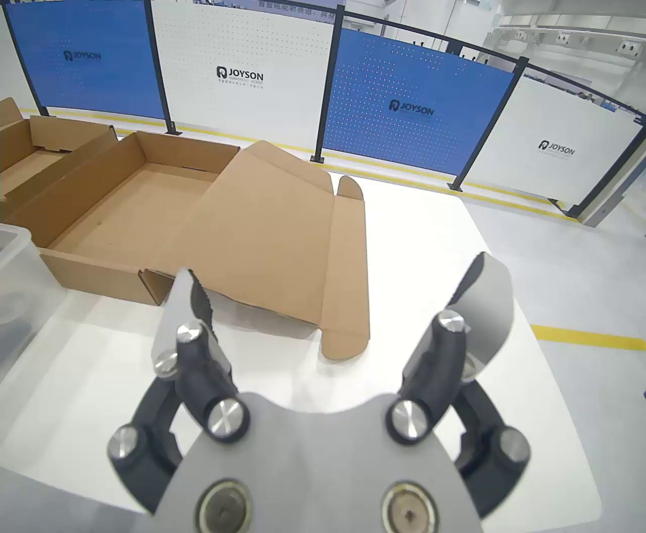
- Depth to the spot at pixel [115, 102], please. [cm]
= 219.9
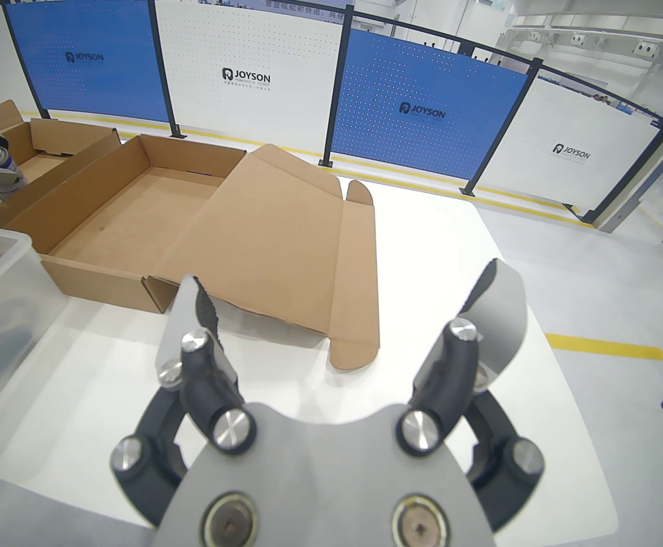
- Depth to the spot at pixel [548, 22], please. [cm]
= 226.6
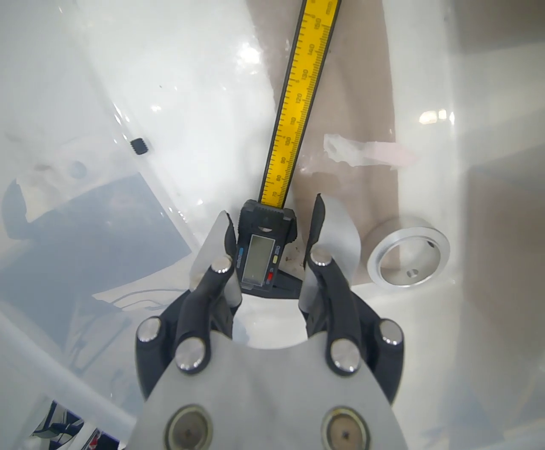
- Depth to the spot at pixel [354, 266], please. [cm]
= 9.3
